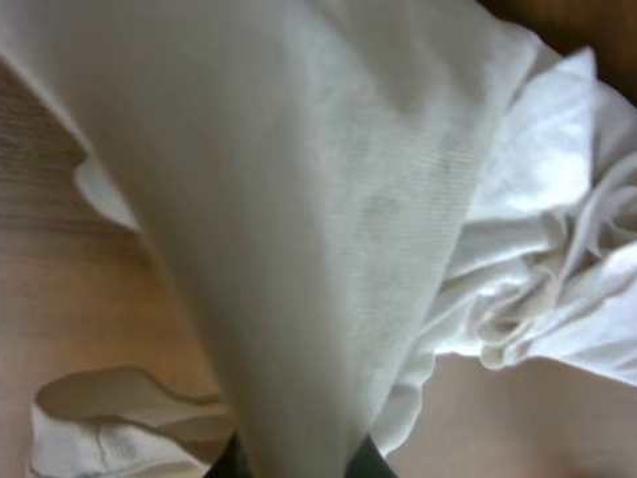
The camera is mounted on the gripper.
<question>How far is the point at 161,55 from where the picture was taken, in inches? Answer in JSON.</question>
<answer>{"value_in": 5.1}</answer>
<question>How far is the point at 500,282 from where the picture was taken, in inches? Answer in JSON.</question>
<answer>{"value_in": 8.8}</answer>
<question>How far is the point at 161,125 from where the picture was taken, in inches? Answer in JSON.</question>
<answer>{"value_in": 5.4}</answer>
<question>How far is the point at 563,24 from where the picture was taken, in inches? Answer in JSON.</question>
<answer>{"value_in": 6.3}</answer>
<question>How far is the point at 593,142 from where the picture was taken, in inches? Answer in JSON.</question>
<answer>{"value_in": 7.5}</answer>
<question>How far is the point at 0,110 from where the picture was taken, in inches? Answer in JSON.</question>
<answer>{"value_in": 5.2}</answer>
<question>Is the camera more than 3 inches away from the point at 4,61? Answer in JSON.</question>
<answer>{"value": true}</answer>
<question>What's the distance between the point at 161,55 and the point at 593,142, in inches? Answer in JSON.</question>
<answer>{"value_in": 7.1}</answer>
